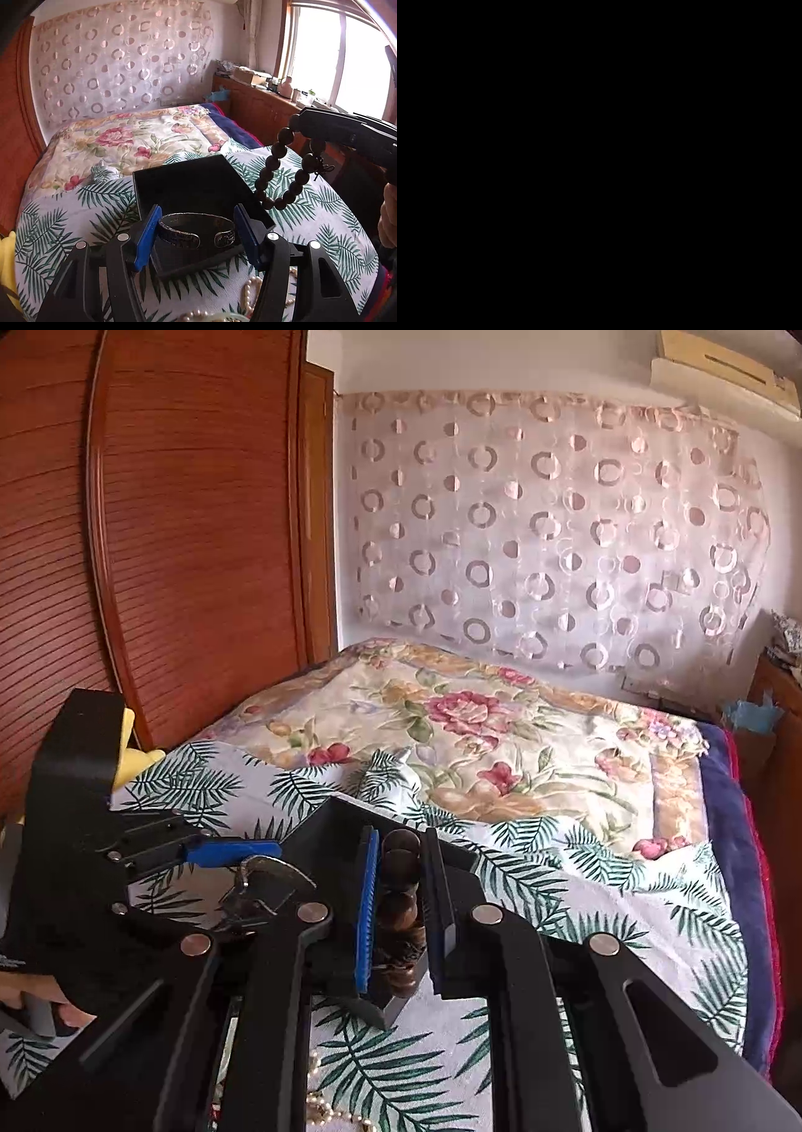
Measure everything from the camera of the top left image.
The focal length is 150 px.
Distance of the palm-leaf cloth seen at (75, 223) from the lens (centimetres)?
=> I'd say 16 centimetres.
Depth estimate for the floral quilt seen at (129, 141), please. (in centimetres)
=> About 83 centimetres from the camera.
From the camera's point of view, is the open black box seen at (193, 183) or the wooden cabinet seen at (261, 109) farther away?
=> Looks like the wooden cabinet.
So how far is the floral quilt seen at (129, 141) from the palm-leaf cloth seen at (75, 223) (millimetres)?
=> Straight line: 745 millimetres.
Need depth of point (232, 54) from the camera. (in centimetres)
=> It's roughly 172 centimetres from the lens.
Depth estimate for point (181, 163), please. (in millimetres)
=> 195 millimetres or so.
